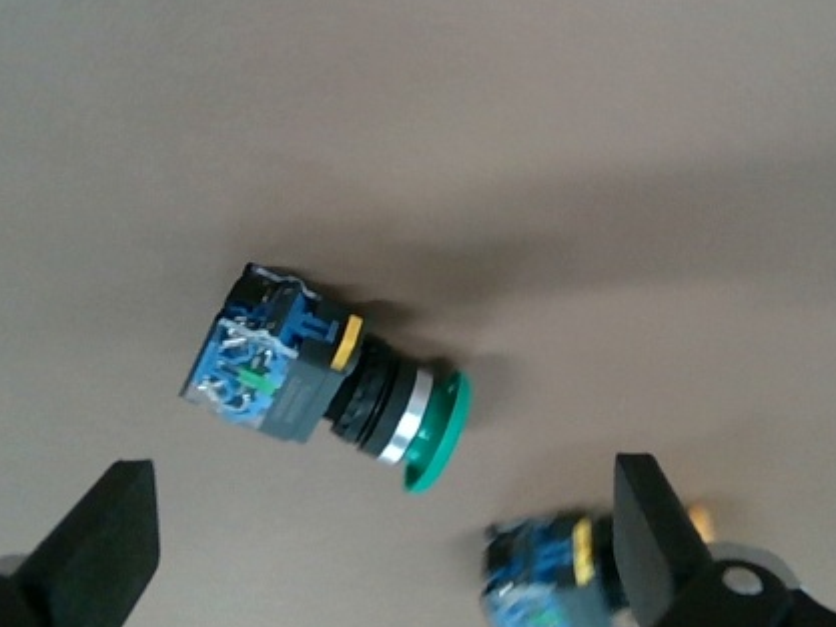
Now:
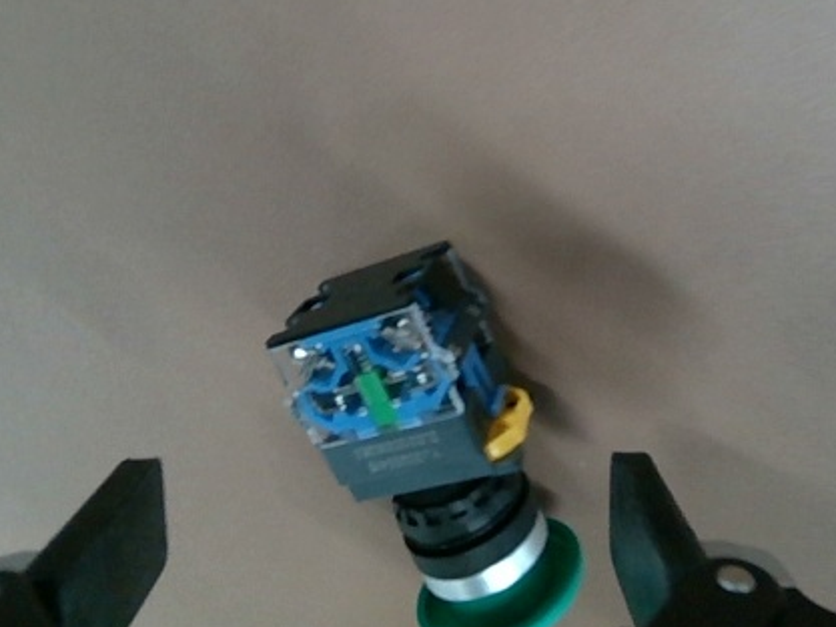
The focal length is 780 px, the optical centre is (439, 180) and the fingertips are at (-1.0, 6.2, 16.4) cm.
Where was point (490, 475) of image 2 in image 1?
[348, 377]
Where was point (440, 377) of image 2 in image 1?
[271, 346]
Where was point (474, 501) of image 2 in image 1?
[358, 398]
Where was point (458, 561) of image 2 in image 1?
[379, 434]
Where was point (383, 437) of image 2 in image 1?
[277, 399]
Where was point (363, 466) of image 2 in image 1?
[283, 422]
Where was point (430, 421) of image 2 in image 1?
[288, 372]
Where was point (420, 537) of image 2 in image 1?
[352, 436]
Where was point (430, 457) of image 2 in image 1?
[306, 392]
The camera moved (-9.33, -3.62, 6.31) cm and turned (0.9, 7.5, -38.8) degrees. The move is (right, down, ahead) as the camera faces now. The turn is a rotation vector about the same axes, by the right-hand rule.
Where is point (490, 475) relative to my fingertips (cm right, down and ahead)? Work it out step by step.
In image 1: (348, 377)
Lens distortion: small
Without the rotation = (348, 377) rotated by (-0.9, -7.5, 38.8) degrees = (137, 258)
Disparity in x = 137 - 490 = -353 px
Pixels from centre = 137 - 439 = -302 px
Depth = (focal length * move right - pixels from centre * move ahead) / disparity = (780 * (-9.33) - (-302) * 6.31) / (-353) = (-7277.4 - (-1905.62)) / (-353) = -5371.78 / (-353) = 15.2 cm
Right of the camera = (x - centre x) * depth / focal length = (490 - 439) * 15.2 / 780 = 1.0 cm
Down from the camera = (y - centre y) * depth / focal length = (475 - 180) * 15.2 / 780 = 5.7 cm
From the fingertips = (right, down, depth) - fingertips = (1.0, 5.7, 15.2) - (-1.0, 6.2, 16.4) = (2.0, -0.5, -1.2) cm
Between the fingers? maybe
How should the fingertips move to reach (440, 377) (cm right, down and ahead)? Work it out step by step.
In image 1: (271, 346)
Lens distortion: small
Without the rotation = (271, 346) rotated by (-0.9, -7.5, 38.8) degrees = (92, 182)
Disparity in x = 92 - 440 = -348 px
Pixels from centre = 92 - 439 = -347 px
Depth = (focal length * move right - pixels from centre * move ahead) / disparity = (780 * (-9.33) - (-347) * 6.31) / (-348) = (-7277.4 - (-2189.57)) / (-348) = -5087.83 / (-348) = 14.6 cm
Right of the camera = (x - centre x) * depth / focal length = (440 - 439) * 14.6 / 780 = 0.0 cm
Down from the camera = (y - centre y) * depth / focal length = (377 - 180) * 14.6 / 780 = 3.7 cm
From the fingertips = (right, down, depth) - fingertips = (0.0, 3.7, 14.6) - (-1.0, 6.2, 16.4) = (1.0, -2.5, -1.8) cm
Between the fingers? no
